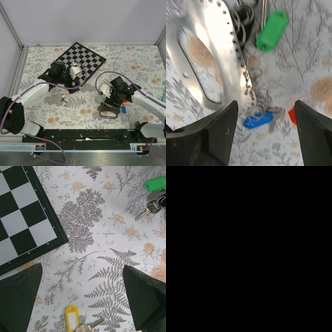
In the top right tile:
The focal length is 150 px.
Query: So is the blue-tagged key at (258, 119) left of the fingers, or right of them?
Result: Left.
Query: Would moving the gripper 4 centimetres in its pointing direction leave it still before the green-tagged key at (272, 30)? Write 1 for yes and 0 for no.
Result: 1
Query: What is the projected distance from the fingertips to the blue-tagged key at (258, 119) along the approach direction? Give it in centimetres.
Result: 2.6 centimetres.
